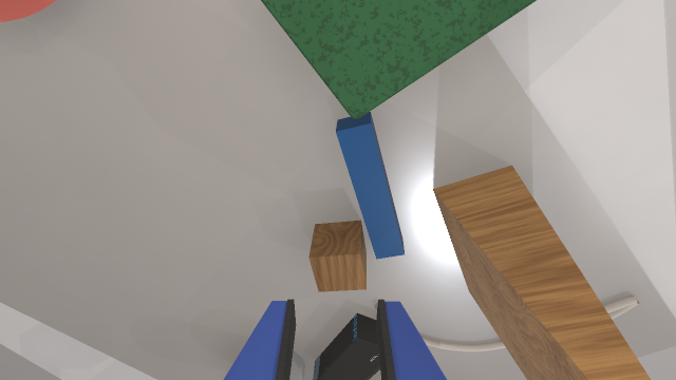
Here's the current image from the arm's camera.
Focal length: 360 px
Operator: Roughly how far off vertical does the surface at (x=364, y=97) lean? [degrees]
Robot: 90
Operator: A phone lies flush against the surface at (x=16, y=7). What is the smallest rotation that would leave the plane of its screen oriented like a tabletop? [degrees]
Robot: 29
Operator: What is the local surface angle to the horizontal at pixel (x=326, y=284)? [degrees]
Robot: 0
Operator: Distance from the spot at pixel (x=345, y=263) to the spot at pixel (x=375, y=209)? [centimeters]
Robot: 4
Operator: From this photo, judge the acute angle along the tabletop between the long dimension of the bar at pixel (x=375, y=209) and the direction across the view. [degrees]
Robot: 74
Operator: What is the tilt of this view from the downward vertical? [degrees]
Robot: 35
